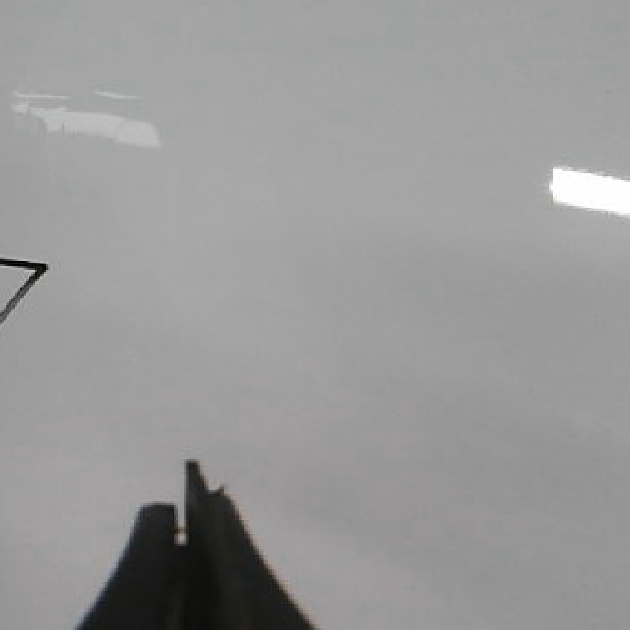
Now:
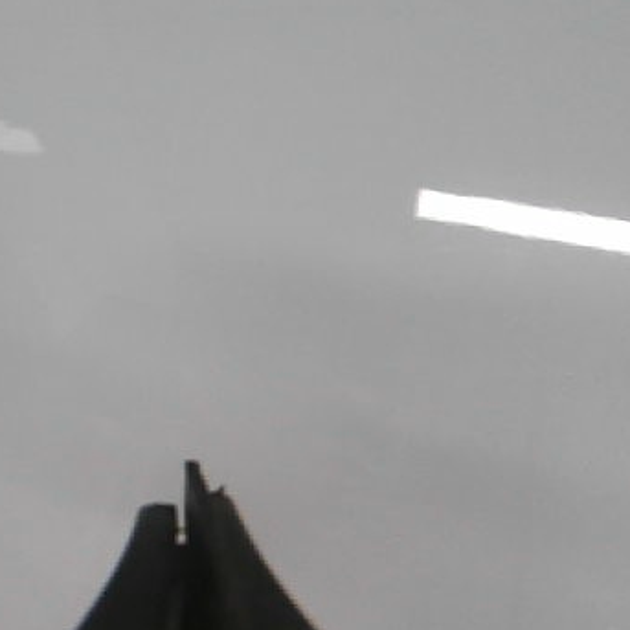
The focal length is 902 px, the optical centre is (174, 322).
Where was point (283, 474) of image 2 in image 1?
[438, 493]
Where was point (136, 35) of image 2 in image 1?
[280, 57]
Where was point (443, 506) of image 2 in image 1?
[610, 529]
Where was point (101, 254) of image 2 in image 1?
[248, 274]
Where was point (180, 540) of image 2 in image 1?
on the gripper
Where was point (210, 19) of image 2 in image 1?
[355, 37]
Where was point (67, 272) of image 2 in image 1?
[214, 292]
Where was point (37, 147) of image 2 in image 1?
[183, 170]
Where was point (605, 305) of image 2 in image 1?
out of view
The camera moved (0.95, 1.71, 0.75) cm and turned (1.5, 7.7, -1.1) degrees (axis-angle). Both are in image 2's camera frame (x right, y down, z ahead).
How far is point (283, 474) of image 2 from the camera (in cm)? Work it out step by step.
Match in image 1: (438, 493)
Lens distortion: small
With the camera's turn undone = (438, 493) rotated by (-1.5, -7.7, 1.1) degrees = (308, 516)
Parallax in y = 516 - 474 = 42 px
Pixels from centre = 516 - 322 = 194 px
Depth = (focal length * move down - pixels from centre * move ahead) / parallax = (902 * 1.71 - 194 * 0.75) / 42 = (1542.42 - 145.5) / 42 = 1396.92 / 42 = 33.3 cm
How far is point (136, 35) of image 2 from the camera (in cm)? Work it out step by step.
Match in image 1: (280, 57)
Lens distortion: small
With the camera's turn undone = (280, 57) rotated by (-1.5, -7.7, 1.1) degrees = (163, 85)
Parallax in y = 85 - 35 = 50 px
Pixels from centre = 85 - 322 = -237 px
Depth = (focal length * move down - pixels from centre * move ahead) / parallax = (902 * 1.71 - (-237) * 0.75) / 50 = (1542.42 - (-177.75)) / 50 = 1720.17 / 50 = 34.4 cm
